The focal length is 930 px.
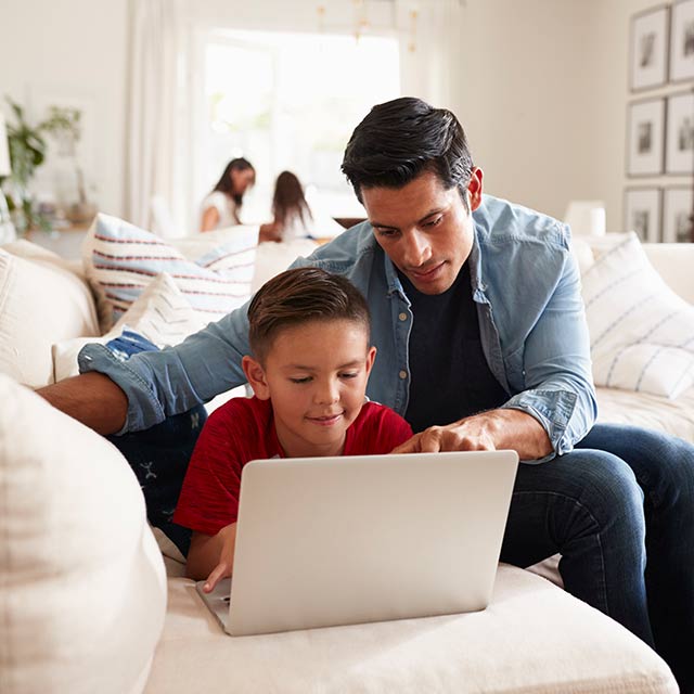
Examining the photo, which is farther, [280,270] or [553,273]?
[280,270]

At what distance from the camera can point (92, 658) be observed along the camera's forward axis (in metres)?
0.82

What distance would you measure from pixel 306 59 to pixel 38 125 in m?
2.01

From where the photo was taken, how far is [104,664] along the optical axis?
0.83 meters

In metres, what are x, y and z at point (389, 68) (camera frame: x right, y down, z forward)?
(0.33, -2.12, 7.12)

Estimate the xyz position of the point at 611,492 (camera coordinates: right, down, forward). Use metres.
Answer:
(0.39, 0.22, 1.38)

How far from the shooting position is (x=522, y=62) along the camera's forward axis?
723 centimetres

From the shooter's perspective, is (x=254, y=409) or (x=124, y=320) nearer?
(x=254, y=409)

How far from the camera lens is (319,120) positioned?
702cm

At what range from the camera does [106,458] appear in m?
0.91

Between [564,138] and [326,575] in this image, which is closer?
[326,575]

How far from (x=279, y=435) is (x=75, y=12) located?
18.4 feet

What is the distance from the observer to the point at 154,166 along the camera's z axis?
6449 mm

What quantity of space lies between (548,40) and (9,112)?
4.02m

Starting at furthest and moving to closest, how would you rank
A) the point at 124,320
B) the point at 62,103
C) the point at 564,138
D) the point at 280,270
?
the point at 564,138
the point at 62,103
the point at 280,270
the point at 124,320

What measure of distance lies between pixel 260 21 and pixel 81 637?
633cm

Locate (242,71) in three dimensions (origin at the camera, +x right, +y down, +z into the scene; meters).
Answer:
(-0.76, -2.00, 6.78)

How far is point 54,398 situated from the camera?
1340 millimetres

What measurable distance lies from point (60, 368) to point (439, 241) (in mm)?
700

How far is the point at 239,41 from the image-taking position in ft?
21.9

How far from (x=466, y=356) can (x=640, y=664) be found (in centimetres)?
74

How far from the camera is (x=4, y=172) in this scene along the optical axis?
155 inches

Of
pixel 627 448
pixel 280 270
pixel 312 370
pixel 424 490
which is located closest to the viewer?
pixel 424 490
